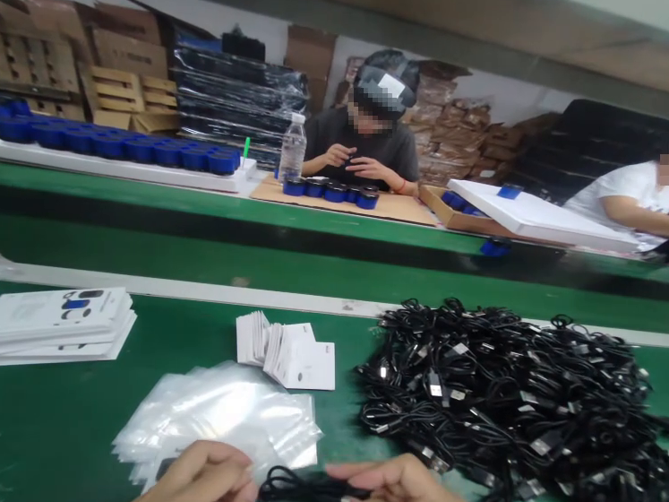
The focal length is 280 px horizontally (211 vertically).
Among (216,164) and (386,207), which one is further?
(386,207)

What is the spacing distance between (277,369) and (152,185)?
67.6 cm

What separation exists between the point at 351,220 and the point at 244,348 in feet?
1.731

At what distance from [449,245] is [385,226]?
180 mm

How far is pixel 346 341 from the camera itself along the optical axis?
13.71 inches

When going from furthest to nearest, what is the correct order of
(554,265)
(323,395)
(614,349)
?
(554,265) > (614,349) > (323,395)

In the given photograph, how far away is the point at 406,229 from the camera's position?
29.65 inches

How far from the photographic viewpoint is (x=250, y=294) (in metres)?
0.390

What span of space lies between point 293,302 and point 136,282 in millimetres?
208

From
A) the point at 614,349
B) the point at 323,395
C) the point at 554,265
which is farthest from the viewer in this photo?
the point at 554,265

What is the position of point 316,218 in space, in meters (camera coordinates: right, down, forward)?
(-0.043, -0.101, 0.694)

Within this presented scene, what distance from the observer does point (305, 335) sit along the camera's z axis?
1.127 feet

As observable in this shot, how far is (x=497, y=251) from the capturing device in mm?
716

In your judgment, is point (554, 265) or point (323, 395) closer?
point (323, 395)

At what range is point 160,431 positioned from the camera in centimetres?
20.8

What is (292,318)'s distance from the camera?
14.47 inches

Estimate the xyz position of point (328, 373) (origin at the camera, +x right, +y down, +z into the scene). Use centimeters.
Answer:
(-0.7, 18.2, 29.4)

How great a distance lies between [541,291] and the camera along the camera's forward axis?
583 millimetres

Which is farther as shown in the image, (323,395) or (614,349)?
(614,349)

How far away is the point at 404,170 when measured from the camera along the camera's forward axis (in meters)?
1.038

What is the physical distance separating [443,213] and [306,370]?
2.371 ft

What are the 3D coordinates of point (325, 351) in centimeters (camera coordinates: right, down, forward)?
(-1.1, 16.0, 32.1)

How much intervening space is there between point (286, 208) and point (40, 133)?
0.542m
